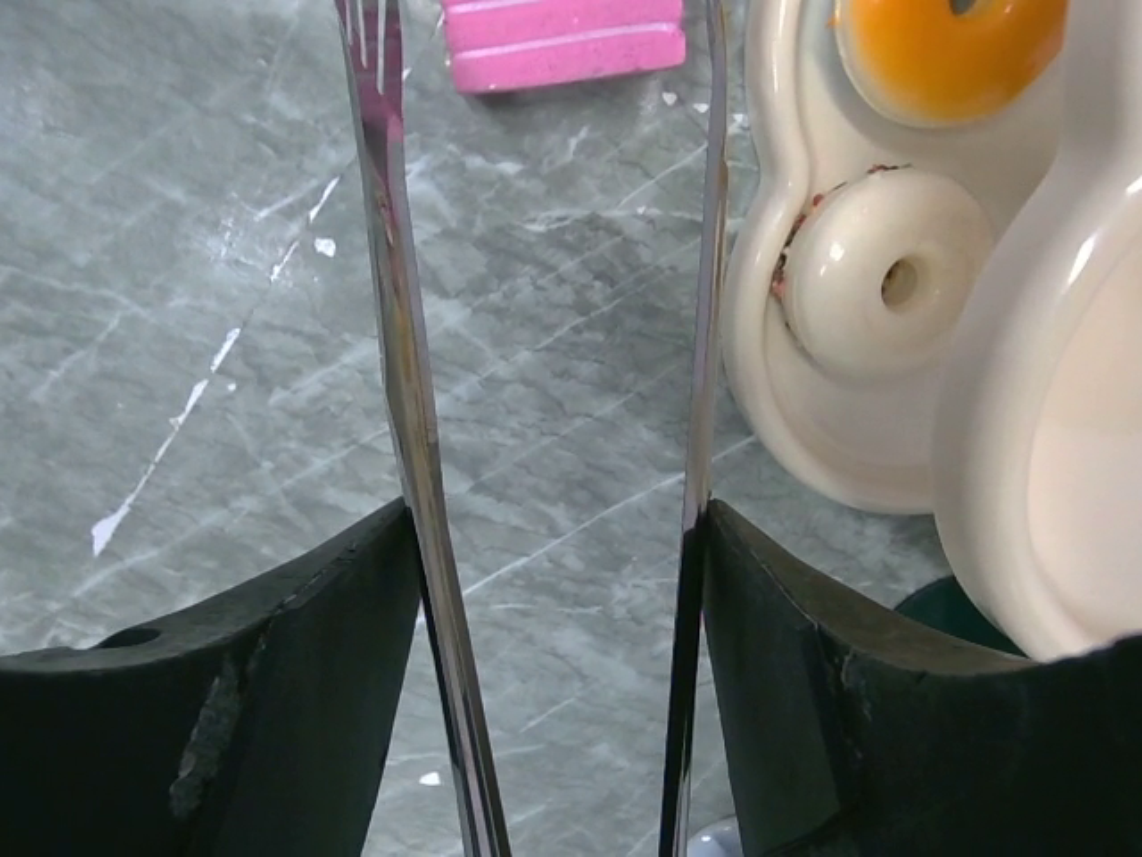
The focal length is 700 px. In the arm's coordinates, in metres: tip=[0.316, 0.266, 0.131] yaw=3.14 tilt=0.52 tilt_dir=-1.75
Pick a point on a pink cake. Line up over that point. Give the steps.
Pink cake: pixel (509, 45)
Spot straight below the gripper: (541, 364)
Offset right in the picture ≈ -0.006 m
Offset up in the picture ≈ 0.099 m
Picture right, in the arm's axes = (cos(yaw), sin(yaw)) = (cos(3.14), sin(3.14)) = (-1.000, 0.002)
Picture up, in the arm's axes = (-sin(yaw), cos(yaw)) = (-0.002, -1.000)
Move = offset right * picture right + offset up * picture up = -0.006 * (-1.000, 0.002) + 0.099 * (-0.002, -1.000) = (0.006, -0.099) m
Target = tip + move = (0.316, 0.266) + (0.006, -0.099) = (0.322, 0.167) m
Distance to move = sqrt(0.006^2 + (-0.099)^2) = 0.099 m
Lined up to begin with (within 0.02 m)? 0.099 >= 0.02, so no
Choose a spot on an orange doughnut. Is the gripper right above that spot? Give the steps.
Orange doughnut: pixel (925, 63)
Spot straight below the gripper: (541, 364)
Offset right in the picture ≈ 0.109 m
Offset up in the picture ≈ 0.095 m
Picture right, in the arm's axes = (cos(yaw), sin(yaw)) = (cos(3.14), sin(3.14)) = (-1.000, 0.002)
Picture up, in the arm's axes = (-sin(yaw), cos(yaw)) = (-0.002, -1.000)
Move = offset right * picture right + offset up * picture up = 0.109 * (-1.000, 0.002) + 0.095 * (-0.002, -1.000) = (-0.109, -0.095) m
Target = tip + move = (0.316, 0.266) + (-0.109, -0.095) = (0.207, 0.171) m
Distance to move = sqrt((-0.109)^2 + (-0.095)^2) = 0.145 m
Lined up (within 0.02 m)? 0.145 >= 0.02, so no
